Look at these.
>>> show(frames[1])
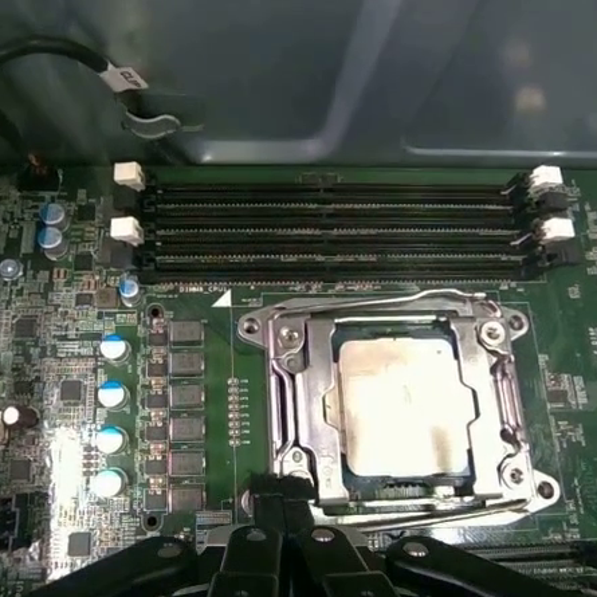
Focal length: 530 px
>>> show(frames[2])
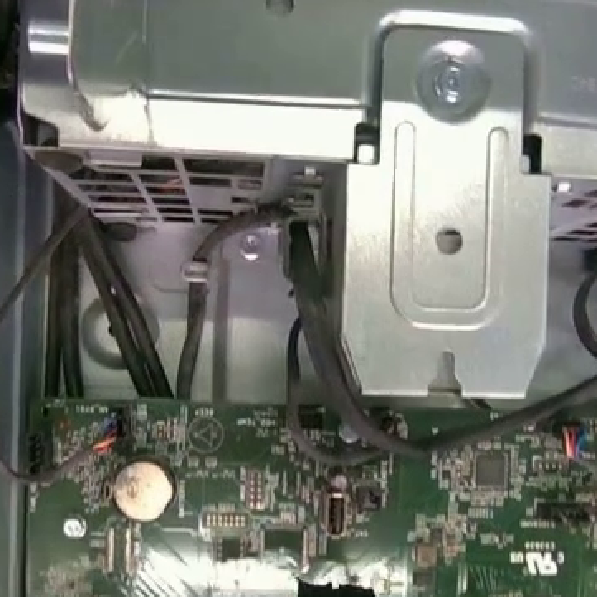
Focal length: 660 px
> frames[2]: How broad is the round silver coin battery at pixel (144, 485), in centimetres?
2.0 centimeters.
